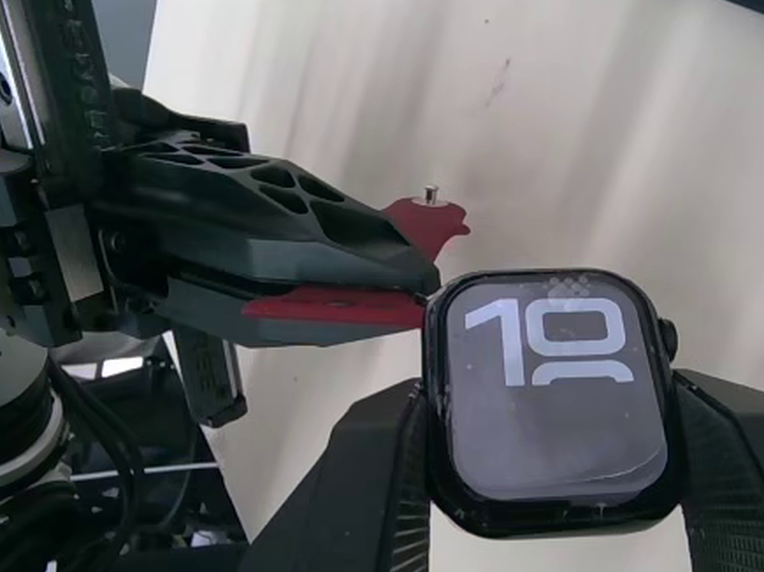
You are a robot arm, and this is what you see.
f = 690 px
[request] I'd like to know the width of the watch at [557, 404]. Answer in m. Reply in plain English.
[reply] The real width of the watch at [557, 404] is roughly 0.033 m.
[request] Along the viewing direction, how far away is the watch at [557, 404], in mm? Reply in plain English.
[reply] In camera coordinates, the watch at [557, 404] has a depth of 92 mm.
